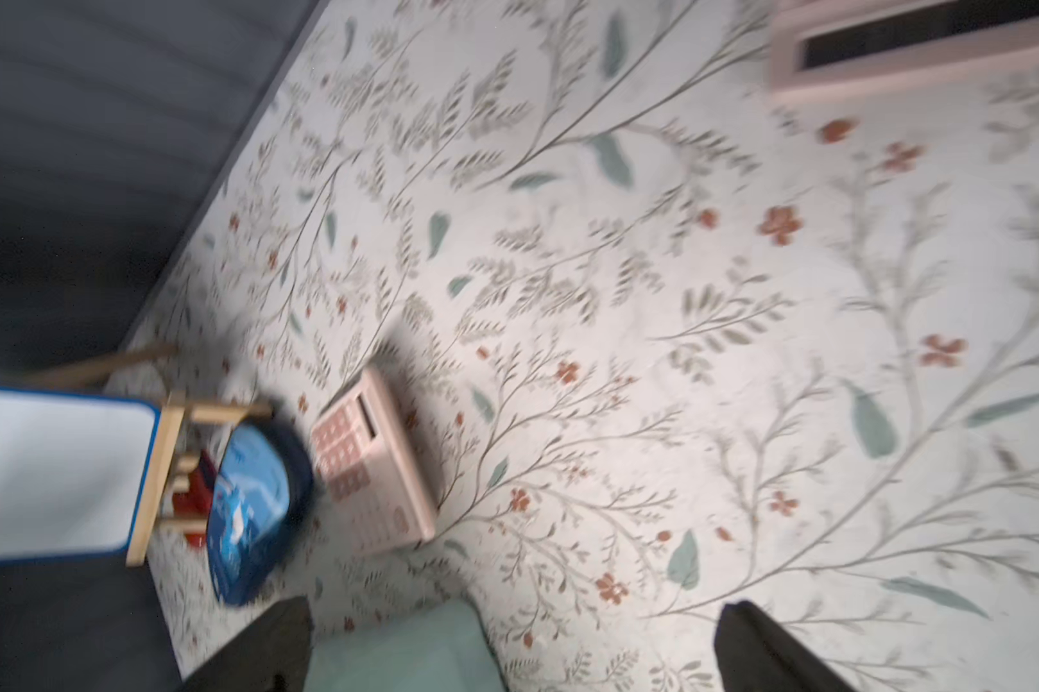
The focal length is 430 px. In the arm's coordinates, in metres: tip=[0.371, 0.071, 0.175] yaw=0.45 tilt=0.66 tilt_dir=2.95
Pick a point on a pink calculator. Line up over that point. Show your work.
Pink calculator: at (367, 471)
Spot straight below the gripper: (684, 449)
Gap right in the picture ≈ -0.232 m
Gap up in the picture ≈ -0.043 m
Picture right, in the arm's axes = (cos(yaw), sin(yaw)) = (cos(0.45), sin(0.45)) = (0.900, 0.435)
Picture up, in the arm's axes = (-sin(yaw), cos(yaw)) = (-0.435, 0.900)
Move = gap right × picture right + gap up × picture up = -0.232 × (0.900, 0.435) + (-0.043) × (-0.435, 0.900) = (-0.190, -0.140) m
Goal = tip + move = (0.371, 0.071) + (-0.190, -0.140) = (0.181, -0.069) m
Length of the move = √((-0.190)² + (-0.140)²) = 0.236 m
Lined up before moving (within 0.02 m)? 0.236 ≥ 0.02, so no
